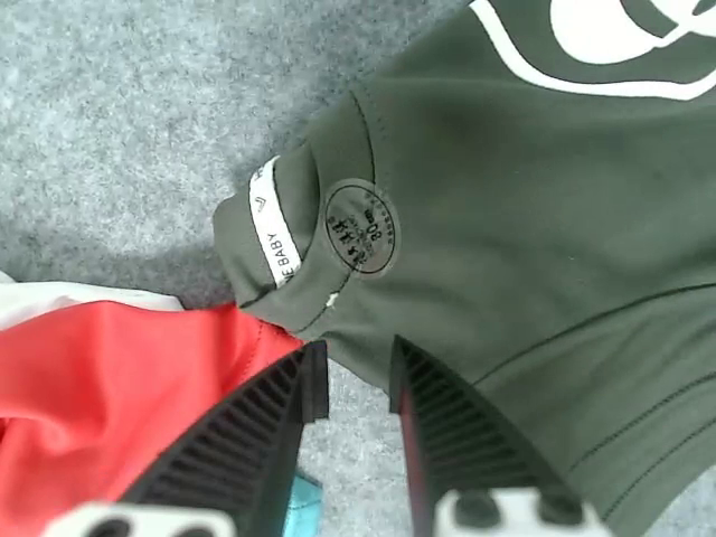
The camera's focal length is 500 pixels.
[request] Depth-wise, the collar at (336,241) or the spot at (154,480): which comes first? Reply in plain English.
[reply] The collar at (336,241) and the spot at (154,480) differ in depth, and the closer of them is the spot at (154,480).
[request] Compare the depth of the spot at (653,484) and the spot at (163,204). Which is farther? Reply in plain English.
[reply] Of the pair the spot at (653,484) and the spot at (163,204), the one farther out is the spot at (653,484).
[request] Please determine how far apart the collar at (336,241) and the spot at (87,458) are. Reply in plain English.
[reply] A straight line from the collar at (336,241) to the spot at (87,458) would be 110 millimetres long.
